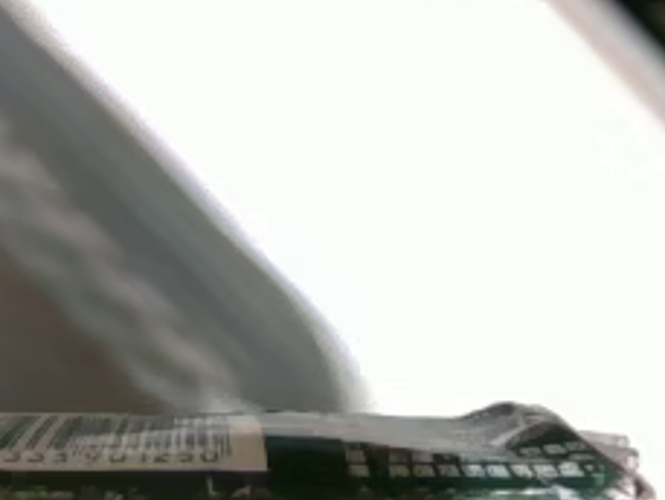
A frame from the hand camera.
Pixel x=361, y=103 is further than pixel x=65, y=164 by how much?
14.4 cm.
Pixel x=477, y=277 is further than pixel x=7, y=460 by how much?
45.8 cm.
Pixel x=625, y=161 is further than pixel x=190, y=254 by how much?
10.0 cm.
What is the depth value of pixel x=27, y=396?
41.4 cm.
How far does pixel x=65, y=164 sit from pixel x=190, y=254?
6.2 cm.
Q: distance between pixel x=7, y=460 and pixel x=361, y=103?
46.1 cm.
